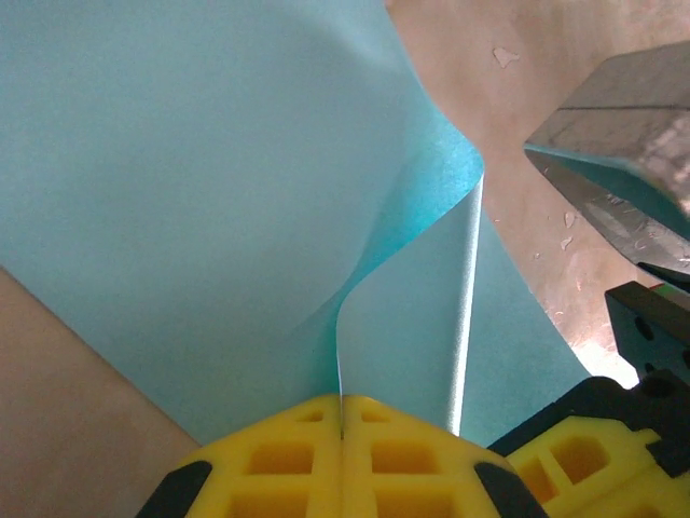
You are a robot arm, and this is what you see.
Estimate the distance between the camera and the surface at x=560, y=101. Approx. 0.167 metres.
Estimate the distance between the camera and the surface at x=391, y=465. Approx. 0.074 metres.
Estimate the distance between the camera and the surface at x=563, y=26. Approx. 0.168 metres.
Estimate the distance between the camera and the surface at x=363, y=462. Approx. 0.065 metres.
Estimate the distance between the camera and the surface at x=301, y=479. Approx. 0.060 metres.
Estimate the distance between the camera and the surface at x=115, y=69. Approx. 0.068 metres.
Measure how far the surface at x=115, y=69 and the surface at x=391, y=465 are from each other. Approx. 0.081 metres.
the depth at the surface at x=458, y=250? Approx. 0.124 metres.
